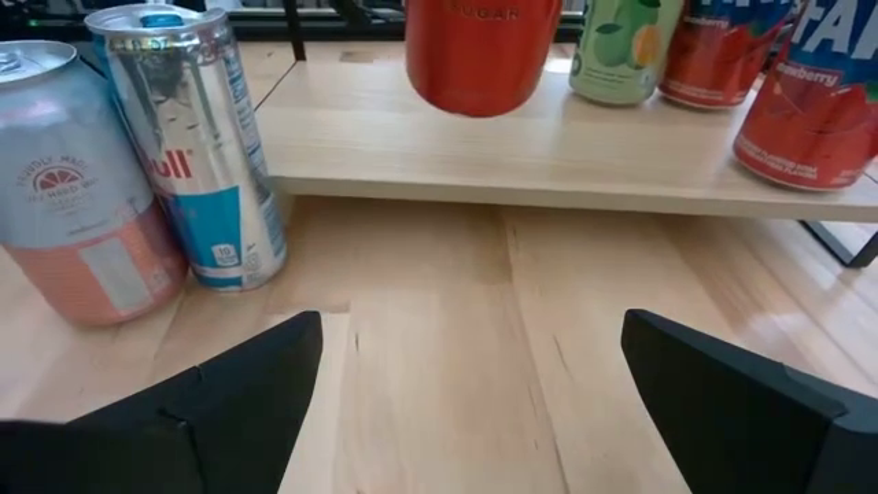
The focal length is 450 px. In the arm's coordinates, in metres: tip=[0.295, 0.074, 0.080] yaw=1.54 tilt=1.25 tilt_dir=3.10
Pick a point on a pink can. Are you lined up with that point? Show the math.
Pink can: at (82, 206)
Spot straight below the gripper: (459, 493)
Error right in the image: about -0.157 m
Error up in the image: about 0.080 m
Image right, in the arm's axes = (cos(yaw), sin(yaw)) = (cos(1.54), sin(1.54)) = (0.031, 1.000)
Image up, in the arm's axes = (-sin(yaw), cos(yaw)) = (-1.000, 0.031)
Move = error right * image right + error up * image up = -0.157 * (0.031, 1.000) + 0.080 * (-1.000, 0.031) = (-0.085, -0.155) m
New position = tip + move = (0.295, 0.074) + (-0.085, -0.155) = (0.210, -0.081) m
Distance to move = sqrt((-0.085)^2 + (-0.155)^2) = 0.177 m
Lined up (within 0.02 m)? 0.177 >= 0.02, so no
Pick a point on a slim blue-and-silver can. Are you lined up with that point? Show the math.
Slim blue-and-silver can: at (199, 151)
Spot straight below the gripper: (459, 493)
Error right in the image: about -0.112 m
Error up in the image: about 0.103 m
Image right, in the arm's axes = (cos(yaw), sin(yaw)) = (cos(1.54), sin(1.54)) = (0.031, 1.000)
Image up, in the arm's axes = (-sin(yaw), cos(yaw)) = (-1.000, 0.031)
Move = error right * image right + error up * image up = -0.112 * (0.031, 1.000) + 0.103 * (-1.000, 0.031) = (-0.106, -0.109) m
New position = tip + move = (0.295, 0.074) + (-0.106, -0.109) = (0.189, -0.035) m
Distance to move = sqrt((-0.106)^2 + (-0.109)^2) = 0.152 m
Lined up (within 0.02 m)? 0.152 >= 0.02, so no
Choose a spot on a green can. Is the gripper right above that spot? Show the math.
Green can: at (619, 50)
Spot straight below the gripper: (459, 493)
Error right in the image: about 0.118 m
Error up in the image: about 0.257 m
Image right, in the arm's axes = (cos(yaw), sin(yaw)) = (cos(1.54), sin(1.54)) = (0.031, 1.000)
Image up, in the arm's axes = (-sin(yaw), cos(yaw)) = (-1.000, 0.031)
Move = error right * image right + error up * image up = 0.118 * (0.031, 1.000) + 0.257 * (-1.000, 0.031) = (-0.253, 0.126) m
New position = tip + move = (0.295, 0.074) + (-0.253, 0.126) = (0.042, 0.200) m
Distance to move = sqrt((-0.253)^2 + 0.126^2) = 0.283 m
Lined up (within 0.02 m)? 0.283 >= 0.02, so no
